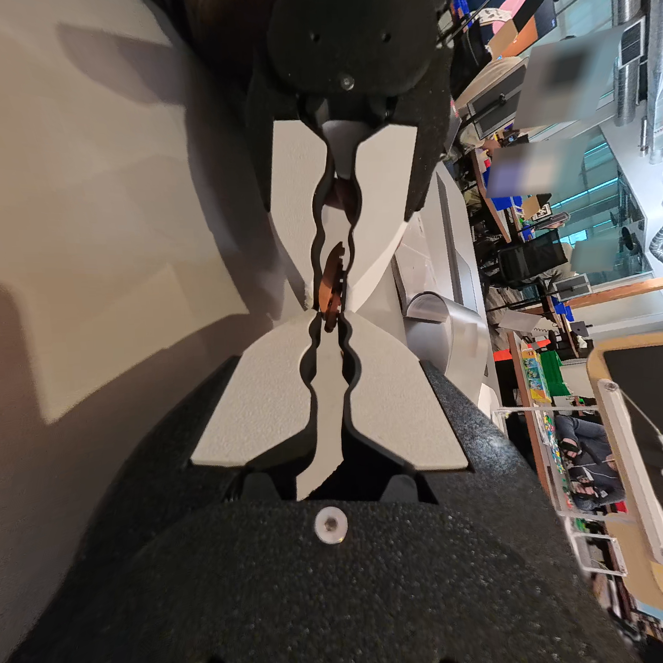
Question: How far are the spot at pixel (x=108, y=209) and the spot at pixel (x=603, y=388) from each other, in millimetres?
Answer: approx. 575 mm

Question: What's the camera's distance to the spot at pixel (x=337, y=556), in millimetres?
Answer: approx. 46 mm

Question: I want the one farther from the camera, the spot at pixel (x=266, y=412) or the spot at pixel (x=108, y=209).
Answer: the spot at pixel (x=108, y=209)

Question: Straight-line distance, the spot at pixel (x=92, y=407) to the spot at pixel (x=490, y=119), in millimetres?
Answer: approx. 2123 mm

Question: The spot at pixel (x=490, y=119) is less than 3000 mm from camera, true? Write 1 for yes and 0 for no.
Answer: 1

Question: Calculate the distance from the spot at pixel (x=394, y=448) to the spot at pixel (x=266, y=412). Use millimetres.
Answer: approx. 34 mm

